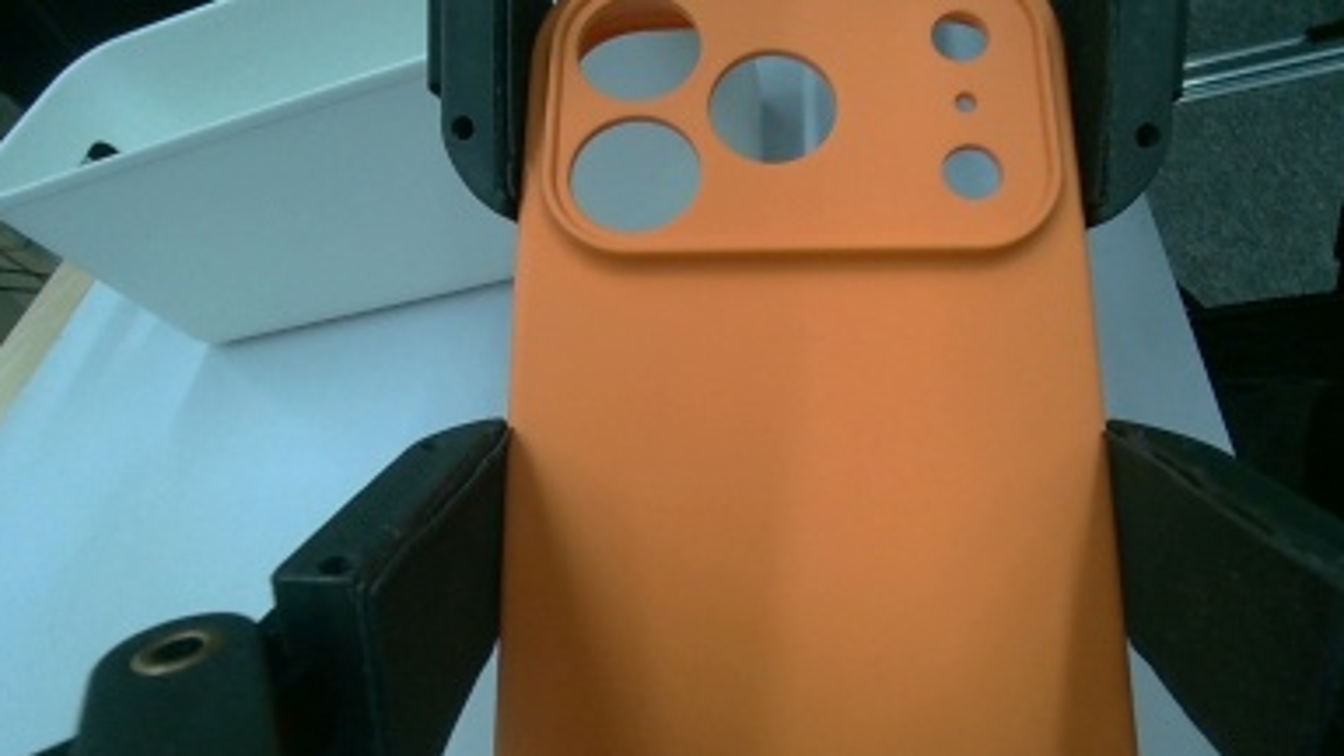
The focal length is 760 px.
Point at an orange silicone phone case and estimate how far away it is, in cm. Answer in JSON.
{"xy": [817, 656], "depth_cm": 7.9}
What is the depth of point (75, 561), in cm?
28.9
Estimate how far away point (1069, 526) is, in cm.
8.2
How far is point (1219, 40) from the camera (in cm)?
107.7
